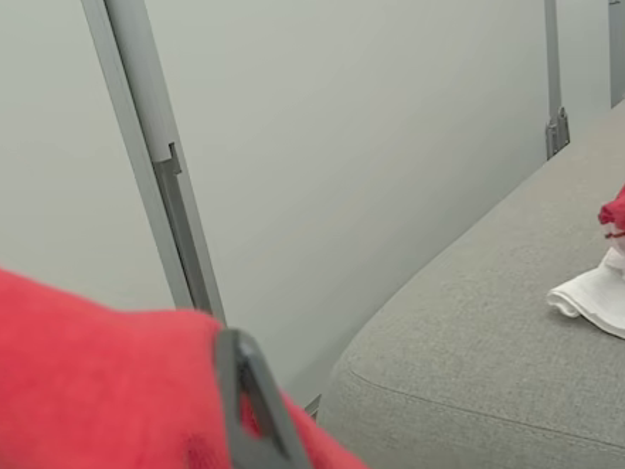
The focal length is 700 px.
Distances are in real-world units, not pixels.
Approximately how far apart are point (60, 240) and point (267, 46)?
0.369 metres

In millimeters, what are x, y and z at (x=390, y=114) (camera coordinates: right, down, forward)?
(112, -179, 1091)

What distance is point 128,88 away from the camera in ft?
2.298

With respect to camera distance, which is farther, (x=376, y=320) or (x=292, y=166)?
(x=292, y=166)

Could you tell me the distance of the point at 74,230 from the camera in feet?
2.106

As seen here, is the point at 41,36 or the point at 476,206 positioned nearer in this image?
the point at 41,36

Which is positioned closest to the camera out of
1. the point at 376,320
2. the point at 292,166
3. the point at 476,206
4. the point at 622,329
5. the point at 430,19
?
the point at 622,329

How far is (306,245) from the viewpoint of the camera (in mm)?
950

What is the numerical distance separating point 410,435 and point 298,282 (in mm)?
436

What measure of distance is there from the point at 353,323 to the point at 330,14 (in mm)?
435

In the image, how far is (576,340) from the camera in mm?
509

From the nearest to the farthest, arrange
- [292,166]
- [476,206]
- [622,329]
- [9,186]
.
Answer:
[622,329] → [9,186] → [292,166] → [476,206]

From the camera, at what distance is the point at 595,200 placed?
0.718 metres

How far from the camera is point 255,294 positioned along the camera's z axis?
34.37 inches

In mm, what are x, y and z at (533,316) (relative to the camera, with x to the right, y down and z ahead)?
(165, 63, 547)

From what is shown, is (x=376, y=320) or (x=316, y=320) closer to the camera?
(x=376, y=320)

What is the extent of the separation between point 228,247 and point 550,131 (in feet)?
3.379

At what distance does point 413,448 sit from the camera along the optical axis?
1.700 feet

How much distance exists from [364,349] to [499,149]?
903 millimetres

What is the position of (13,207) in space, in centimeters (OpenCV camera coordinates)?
(-26.4, -2.5, 59.1)

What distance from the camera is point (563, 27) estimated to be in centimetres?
160.2

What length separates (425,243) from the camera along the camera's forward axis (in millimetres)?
1209

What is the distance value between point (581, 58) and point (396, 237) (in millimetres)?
755
